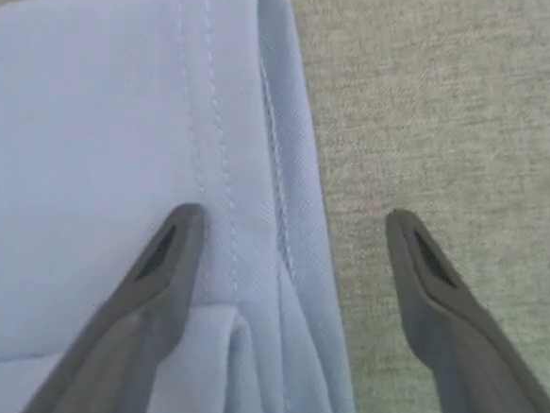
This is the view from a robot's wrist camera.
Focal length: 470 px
The image puts the point at (394, 163) at a depth of 11 centimetres.
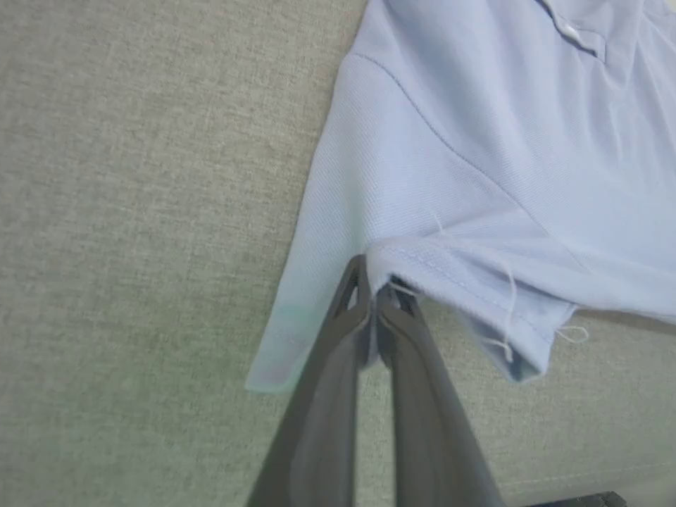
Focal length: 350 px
The image puts the point at (508, 93) at a depth of 18 centimetres.
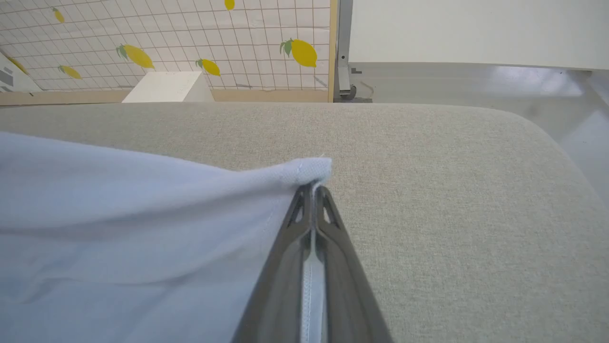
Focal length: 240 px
The image puts the point at (240, 119) at a depth of 34 centimetres.
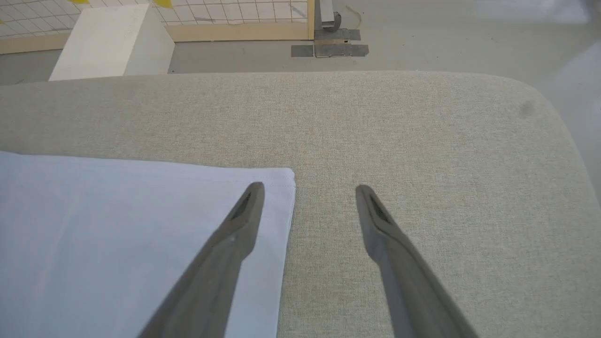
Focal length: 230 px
The image puts the point at (511, 14) at a depth of 80 centimetres.
